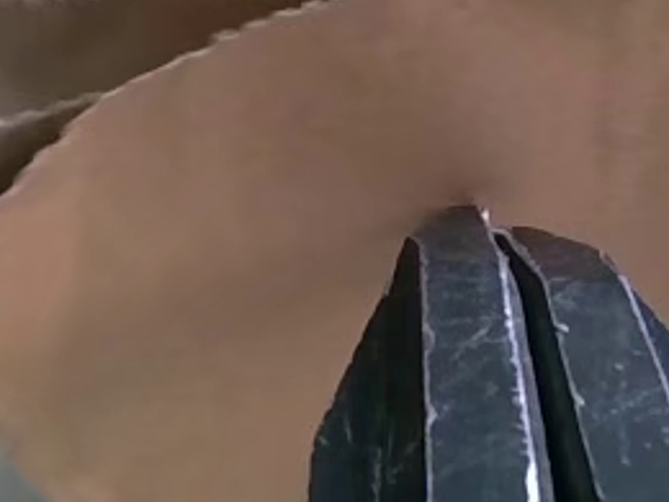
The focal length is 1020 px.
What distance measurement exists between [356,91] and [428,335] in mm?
32

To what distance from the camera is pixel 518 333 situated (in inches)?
2.92

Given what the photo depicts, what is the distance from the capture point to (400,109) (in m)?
0.097

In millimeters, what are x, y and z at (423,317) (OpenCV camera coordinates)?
(7, 5, 75)

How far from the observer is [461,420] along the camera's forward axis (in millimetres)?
66

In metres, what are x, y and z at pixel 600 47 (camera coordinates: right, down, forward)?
(0.026, -0.019, 0.094)

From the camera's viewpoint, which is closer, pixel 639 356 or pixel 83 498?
pixel 639 356

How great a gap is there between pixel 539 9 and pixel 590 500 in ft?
0.156

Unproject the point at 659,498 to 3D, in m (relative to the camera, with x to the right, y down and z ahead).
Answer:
(0.020, 0.015, 0.061)

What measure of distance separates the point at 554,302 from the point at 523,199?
0.031 metres

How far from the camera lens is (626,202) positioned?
0.108m

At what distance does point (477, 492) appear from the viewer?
6.2 centimetres

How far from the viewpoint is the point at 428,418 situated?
0.217 feet

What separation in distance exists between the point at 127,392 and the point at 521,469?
0.221 feet

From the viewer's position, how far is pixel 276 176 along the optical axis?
0.102 metres

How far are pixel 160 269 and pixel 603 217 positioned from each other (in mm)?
47

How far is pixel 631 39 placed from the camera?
9.4 centimetres

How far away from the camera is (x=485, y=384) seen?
6.8cm
